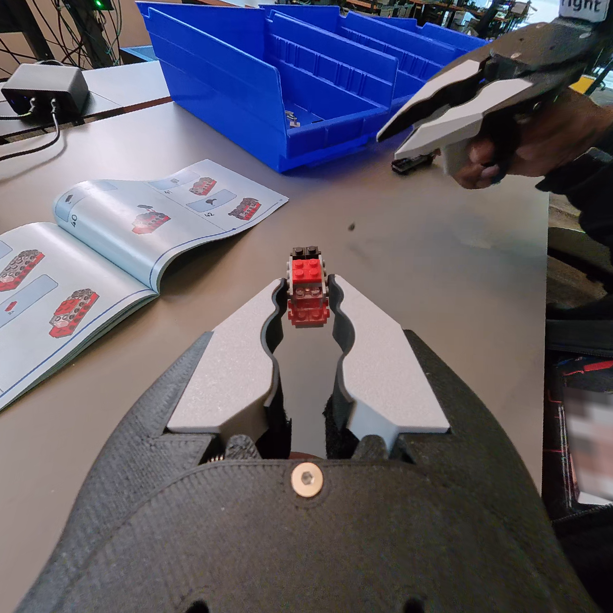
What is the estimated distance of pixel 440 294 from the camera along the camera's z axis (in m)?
0.245

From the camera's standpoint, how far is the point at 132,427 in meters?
0.064

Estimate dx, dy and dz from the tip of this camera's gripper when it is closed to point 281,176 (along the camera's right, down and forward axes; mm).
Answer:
(-32, -151, 177)

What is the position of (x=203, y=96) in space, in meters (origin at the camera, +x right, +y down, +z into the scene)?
(-0.138, -0.283, 0.347)

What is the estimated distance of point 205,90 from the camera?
1.108ft

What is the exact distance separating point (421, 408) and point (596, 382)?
218 millimetres

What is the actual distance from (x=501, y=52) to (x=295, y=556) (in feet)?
1.133

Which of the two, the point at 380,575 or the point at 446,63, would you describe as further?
the point at 446,63

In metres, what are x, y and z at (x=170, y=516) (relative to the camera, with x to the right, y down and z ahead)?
(-0.024, 0.037, 0.045)

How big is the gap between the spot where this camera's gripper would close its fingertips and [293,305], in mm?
20

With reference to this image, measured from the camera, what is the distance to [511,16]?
4.085 metres

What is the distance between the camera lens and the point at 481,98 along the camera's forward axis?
0.201 meters

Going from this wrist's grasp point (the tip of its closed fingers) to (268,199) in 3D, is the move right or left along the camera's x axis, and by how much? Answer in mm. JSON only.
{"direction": "left", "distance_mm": 44}

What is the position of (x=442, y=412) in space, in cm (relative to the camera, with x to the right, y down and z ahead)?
(3.5, 2.7, 6.7)

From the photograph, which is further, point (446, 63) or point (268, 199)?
point (446, 63)

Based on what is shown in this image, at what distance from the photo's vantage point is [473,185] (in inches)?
11.11

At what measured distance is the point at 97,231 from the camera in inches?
8.11

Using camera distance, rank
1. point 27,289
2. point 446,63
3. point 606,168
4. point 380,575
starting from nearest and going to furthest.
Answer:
point 380,575 → point 27,289 → point 606,168 → point 446,63

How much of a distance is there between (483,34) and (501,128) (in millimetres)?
5525

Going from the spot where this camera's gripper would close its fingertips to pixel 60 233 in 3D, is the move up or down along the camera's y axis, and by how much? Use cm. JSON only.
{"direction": "up", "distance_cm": 4.4}

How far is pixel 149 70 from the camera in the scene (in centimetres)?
48.1

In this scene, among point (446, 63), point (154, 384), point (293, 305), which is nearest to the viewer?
point (154, 384)

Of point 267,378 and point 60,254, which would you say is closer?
point 267,378

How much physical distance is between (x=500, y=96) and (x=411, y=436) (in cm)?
26.2

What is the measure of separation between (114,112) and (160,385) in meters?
0.493

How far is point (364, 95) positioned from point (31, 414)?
509mm

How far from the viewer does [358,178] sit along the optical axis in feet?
1.157
